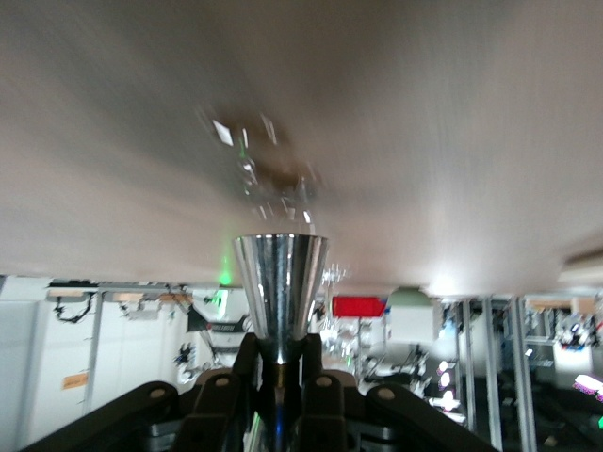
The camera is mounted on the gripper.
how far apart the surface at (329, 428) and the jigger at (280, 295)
That's roughly 0.052 metres.
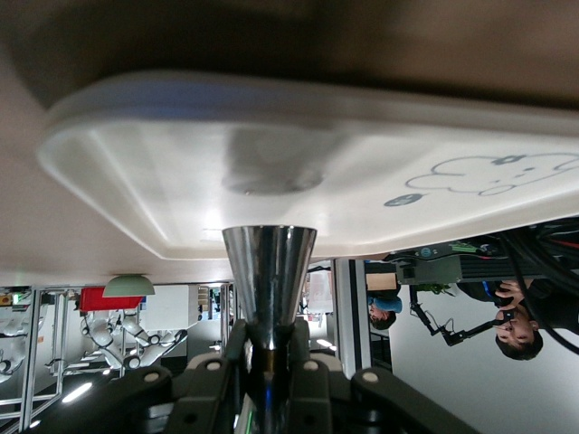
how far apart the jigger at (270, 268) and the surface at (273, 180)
That's roughly 0.035 metres.
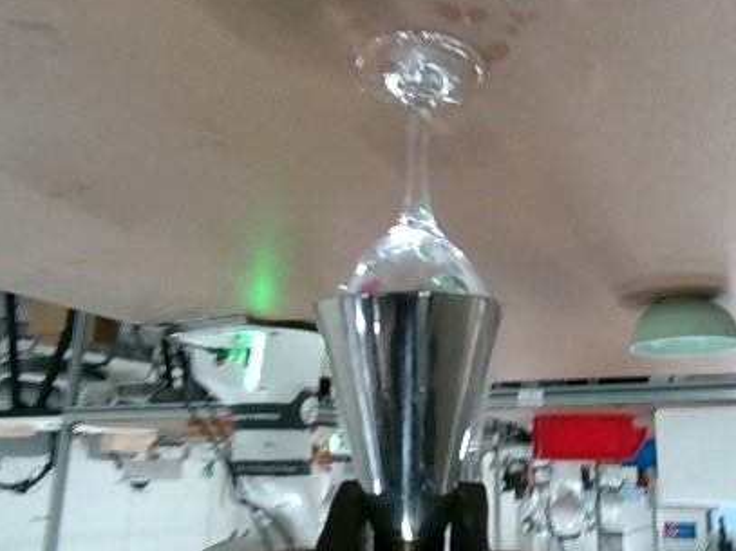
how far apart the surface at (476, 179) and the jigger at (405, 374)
That's roughly 0.390 metres.
